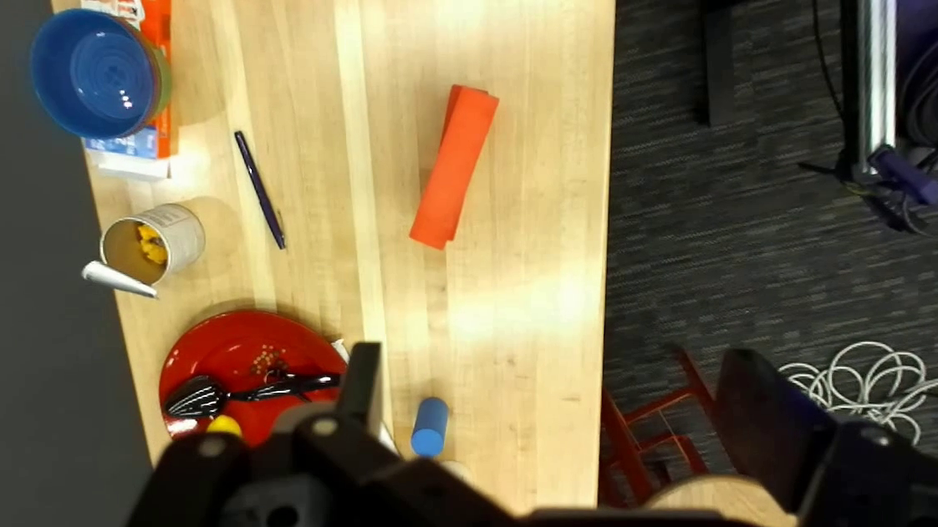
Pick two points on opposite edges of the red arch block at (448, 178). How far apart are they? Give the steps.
Actual size ≈ 15.1 cm
Opposite edges: (427, 246), (477, 89)
Apparent size = √((477 - 427)² + (246 - 89)²) = 165 px
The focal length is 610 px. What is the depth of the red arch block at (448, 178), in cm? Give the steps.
Distance from the camera = focal length × actual size / apparent size = 610 × 15.1 / 165 = 55.8 cm
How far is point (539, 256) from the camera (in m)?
0.706
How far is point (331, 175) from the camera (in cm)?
69.8
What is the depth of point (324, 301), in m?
0.746
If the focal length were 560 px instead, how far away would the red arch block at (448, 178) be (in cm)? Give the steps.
Distance from the camera = focal length × actual size / apparent size = 560 × 15.1 / 165 = 51.2 cm
